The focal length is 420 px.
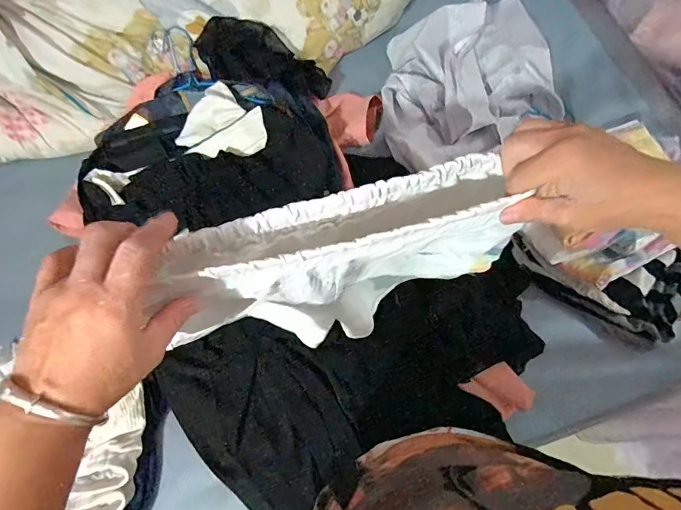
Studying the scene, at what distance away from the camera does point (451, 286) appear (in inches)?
26.18

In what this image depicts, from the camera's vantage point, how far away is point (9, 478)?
0.725ft

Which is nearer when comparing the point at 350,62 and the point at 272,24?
the point at 272,24

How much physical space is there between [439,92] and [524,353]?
0.51m

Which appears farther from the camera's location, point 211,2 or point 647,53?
point 647,53

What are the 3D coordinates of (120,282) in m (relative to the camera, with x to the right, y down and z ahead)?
(-0.129, 0.016, 0.246)

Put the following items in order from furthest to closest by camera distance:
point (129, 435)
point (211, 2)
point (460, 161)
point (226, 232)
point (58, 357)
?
point (211, 2) → point (129, 435) → point (460, 161) → point (226, 232) → point (58, 357)

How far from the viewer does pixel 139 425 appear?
62.1 cm

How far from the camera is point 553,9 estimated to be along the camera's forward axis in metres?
0.93

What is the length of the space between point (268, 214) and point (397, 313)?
1.182ft

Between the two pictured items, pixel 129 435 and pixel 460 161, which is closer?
pixel 460 161

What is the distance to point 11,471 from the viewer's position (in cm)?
22.2

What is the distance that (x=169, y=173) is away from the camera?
0.75 m

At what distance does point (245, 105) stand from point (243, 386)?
1.643 ft

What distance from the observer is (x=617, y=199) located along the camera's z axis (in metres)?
0.29

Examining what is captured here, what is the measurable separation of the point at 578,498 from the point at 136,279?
0.25m

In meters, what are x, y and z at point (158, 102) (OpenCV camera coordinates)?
(-0.338, -0.285, 0.781)

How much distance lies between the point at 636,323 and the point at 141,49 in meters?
0.96

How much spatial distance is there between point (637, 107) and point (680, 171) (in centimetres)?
68.9

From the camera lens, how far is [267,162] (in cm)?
75.4

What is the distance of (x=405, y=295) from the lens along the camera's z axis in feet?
2.13

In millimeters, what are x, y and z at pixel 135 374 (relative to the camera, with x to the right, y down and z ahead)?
(-129, 75, 264)

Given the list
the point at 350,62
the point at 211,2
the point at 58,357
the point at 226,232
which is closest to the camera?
the point at 58,357
